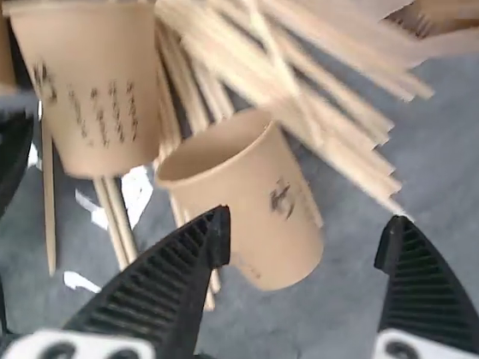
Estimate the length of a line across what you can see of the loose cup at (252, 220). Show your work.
Real size ≈ 10.7 cm
Edges: (205, 131), (287, 286)
Apparent size = √((287 - 205)² + (286 - 131)²) = 175 px
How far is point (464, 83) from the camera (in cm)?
25.3
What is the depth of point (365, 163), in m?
0.259
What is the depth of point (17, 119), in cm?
23.6
